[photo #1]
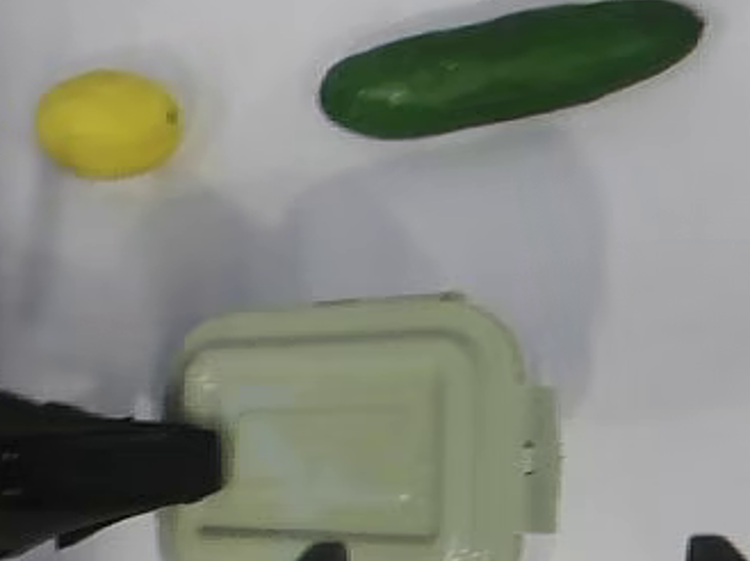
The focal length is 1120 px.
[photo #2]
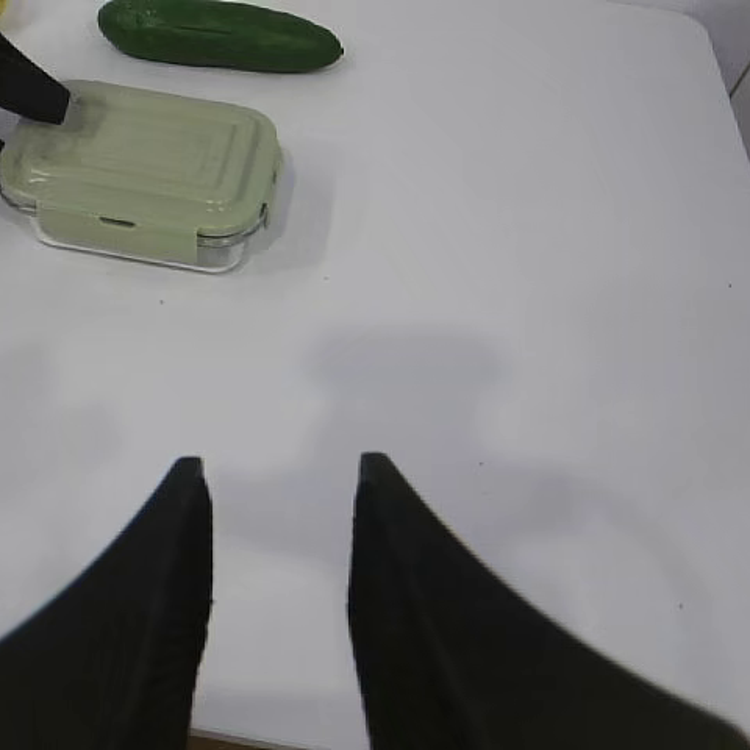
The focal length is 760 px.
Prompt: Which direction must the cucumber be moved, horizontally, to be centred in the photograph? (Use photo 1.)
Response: left

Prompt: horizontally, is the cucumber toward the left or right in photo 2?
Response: left

